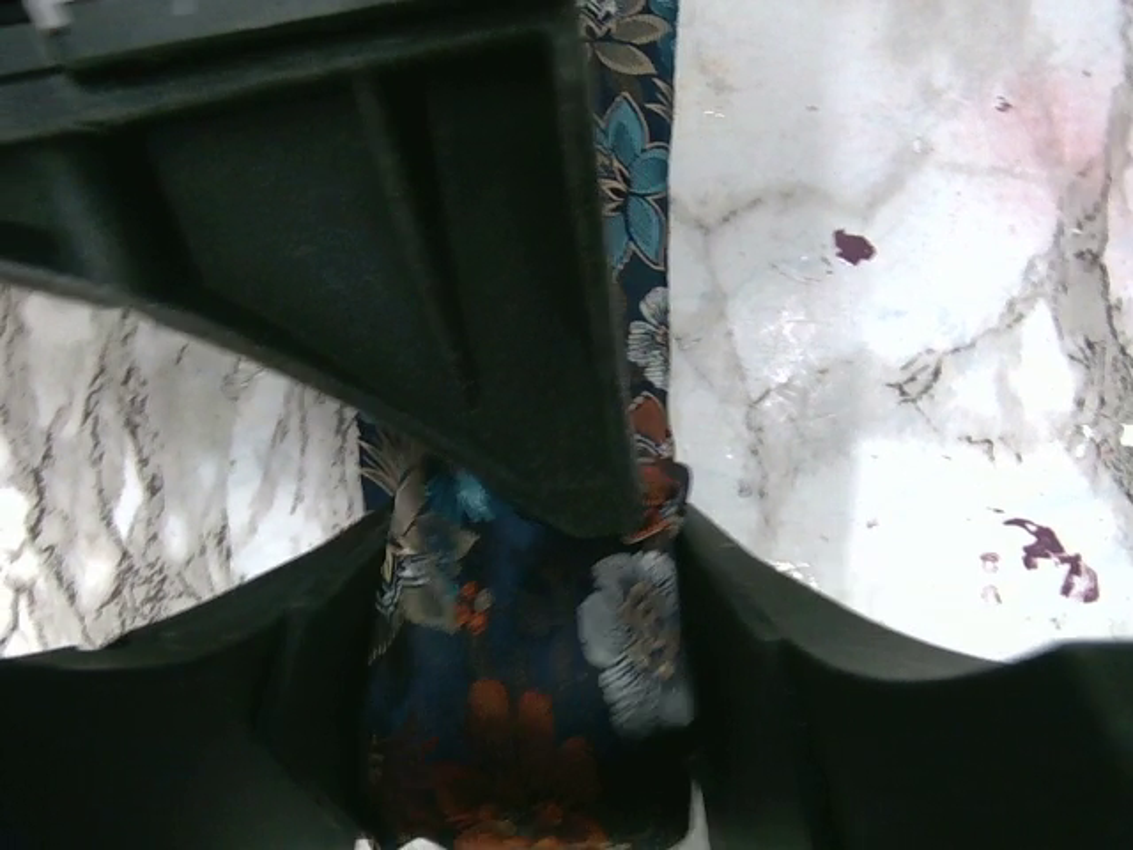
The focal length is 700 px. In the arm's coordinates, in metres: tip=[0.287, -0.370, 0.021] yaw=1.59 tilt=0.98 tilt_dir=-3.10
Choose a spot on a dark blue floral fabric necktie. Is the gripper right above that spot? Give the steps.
Dark blue floral fabric necktie: pixel (528, 703)
Going straight down, the gripper lands at: (541, 520)
Offset right in the picture ≈ 0.000 m
Offset up in the picture ≈ -0.027 m
Picture right, in the arm's axes = (cos(yaw), sin(yaw)) = (cos(1.59), sin(1.59)) = (-0.019, 1.000)
Picture up, in the arm's axes = (-sin(yaw), cos(yaw)) = (-1.000, -0.019)
Move = offset right × picture right + offset up × picture up = 0.000 × (-0.019, 1.000) + (-0.027) × (-1.000, -0.019) = (0.027, 0.001) m
Goal = tip + move = (0.287, -0.370) + (0.027, 0.001) = (0.314, -0.369) m
Distance to move = √(0.027² + 0.001²) = 0.027 m
Lined up (within 0.02 m)? 0.027 ≥ 0.02, so no
